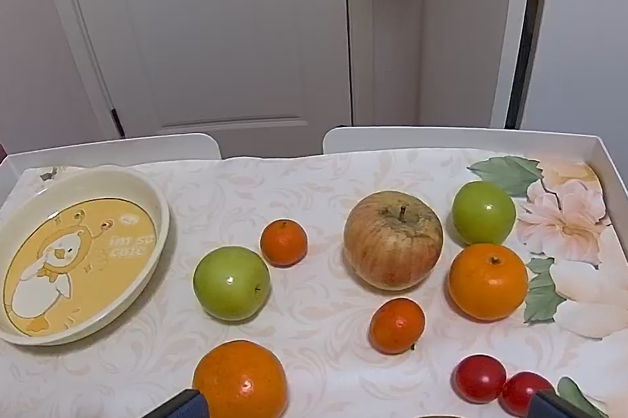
Query: After a pan to centre the cream plate at [76, 254] that stops halfway, on which side of centre does the cream plate at [76, 254] remain, left or right?
Result: left
Query: To push the cream plate at [76, 254] aside, should the gripper travel along the left or right part of the frame?
Result: left
